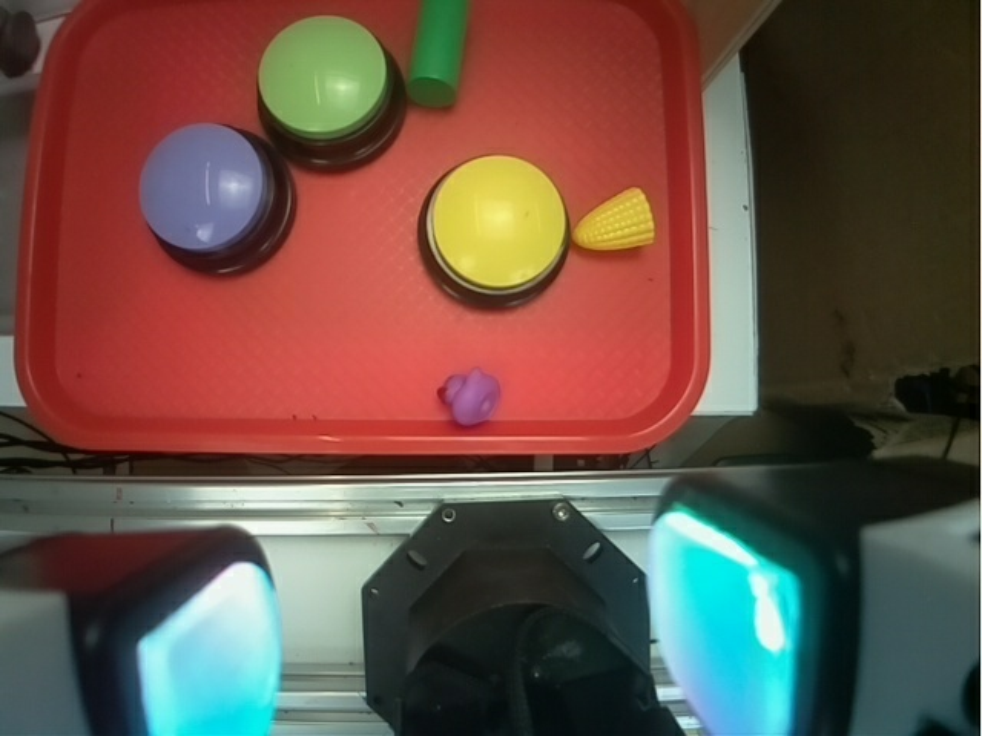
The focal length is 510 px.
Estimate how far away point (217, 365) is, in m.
0.300
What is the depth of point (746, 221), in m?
0.319
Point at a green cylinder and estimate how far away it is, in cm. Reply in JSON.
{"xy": [438, 52], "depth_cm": 28.9}
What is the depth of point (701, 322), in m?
0.294
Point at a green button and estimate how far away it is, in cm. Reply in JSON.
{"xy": [324, 80], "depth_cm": 27.5}
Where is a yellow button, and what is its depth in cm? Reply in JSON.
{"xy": [494, 229], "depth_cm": 27.7}
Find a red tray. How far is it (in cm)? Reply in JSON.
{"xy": [355, 370], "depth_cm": 30.3}
